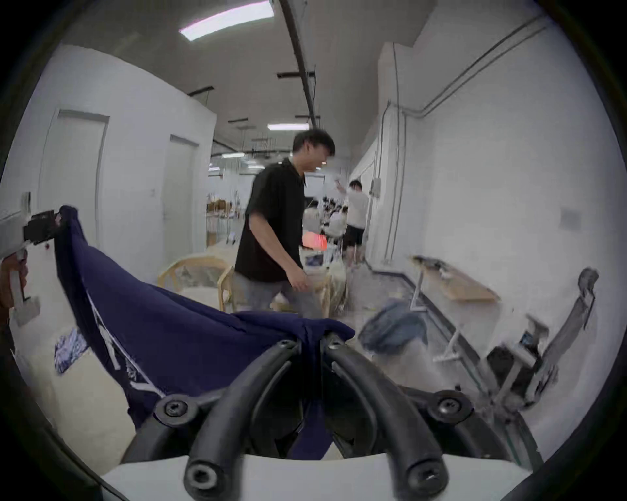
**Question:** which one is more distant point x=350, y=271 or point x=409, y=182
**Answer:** point x=350, y=271

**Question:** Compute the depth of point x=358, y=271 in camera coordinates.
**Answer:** 3.68 m

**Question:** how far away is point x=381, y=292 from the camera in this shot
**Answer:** 2.81 m

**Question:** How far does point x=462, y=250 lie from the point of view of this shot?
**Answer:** 1.62 m

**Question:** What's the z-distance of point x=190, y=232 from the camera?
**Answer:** 3.41 m

